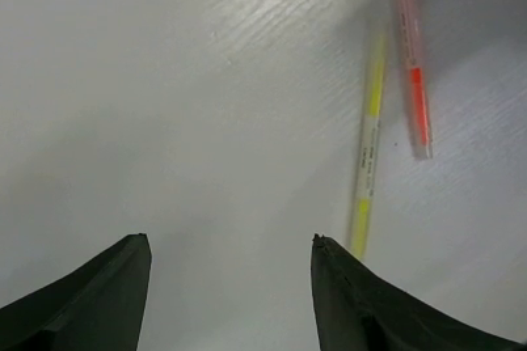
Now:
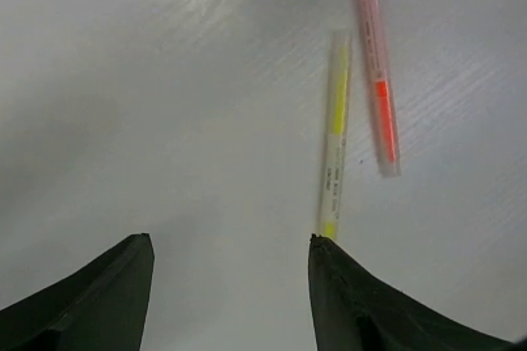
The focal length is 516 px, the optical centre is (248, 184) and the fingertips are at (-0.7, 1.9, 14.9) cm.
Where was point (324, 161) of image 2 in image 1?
[360, 141]
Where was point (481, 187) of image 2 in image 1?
[512, 175]
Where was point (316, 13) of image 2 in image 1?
[357, 5]
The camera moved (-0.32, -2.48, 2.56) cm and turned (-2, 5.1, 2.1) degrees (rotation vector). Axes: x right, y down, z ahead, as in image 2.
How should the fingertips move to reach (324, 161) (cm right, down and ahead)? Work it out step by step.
In image 1: (360, 141)
Lens distortion: small
With the camera's turn undone = (360, 141) rotated by (2, -5.1, -2.1) degrees = (311, 120)
Parallax in y = 120 − 161 = -41 px
Pixels from centre = 120 − 184 = -64 px
Depth = (focal length × move down − pixels from centre × move ahead) ÷ parallax = (516 × (-2.48) − (-64) × 2.56) ÷ (-41) = (-1279.68 − (-163.84)) ÷ (-41) = -1115.84 ÷ (-41) = 27.2 cm
Right of the camera = (x − centre x) × depth ÷ focal length = (324 − 248) × 27.2 ÷ 516 = 4.0 cm
Down from the camera = (y − centre y) × depth ÷ focal length = (161 − 184) × 27.2 ÷ 516 = -1.2 cm
From the fingertips = (right, down, depth) − fingertips = (4.0, -1.2, 27.2) − (-0.7, 1.9, 14.9) = (4.7, -3.1, 12.3) cm
Would the fingertips close on that exact spot? no
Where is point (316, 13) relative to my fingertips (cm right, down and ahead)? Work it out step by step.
In image 1: (357, 5)
Lens distortion: small
With the camera's turn undone = (357, 5) rotated by (2, -5.1, -2.1) degrees = (304, -16)
Parallax in y = -16 − 13 = -29 px
Pixels from centre = -16 − 184 = -200 px
Depth = (focal length × move down − pixels from centre × move ahead) ÷ parallax = (516 × (-2.48) − (-200) × 2.56) ÷ (-29) = (-1279.68 − (-512)) ÷ (-29) = -767.68 ÷ (-29) = 26.5 cm
Right of the camera = (x − centre x) × depth ÷ focal length = (316 − 248) × 26.5 ÷ 516 = 3.5 cm
Down from the camera = (y − centre y) × depth ÷ focal length = (13 − 184) × 26.5 ÷ 516 = -8.8 cm
From the fingertips = (right, down, depth) − fingertips = (3.5, -8.8, 26.5) − (-0.7, 1.9, 14.9) = (4.2, -10.7, 11.6) cm
Would the fingertips close on that exact spot? no
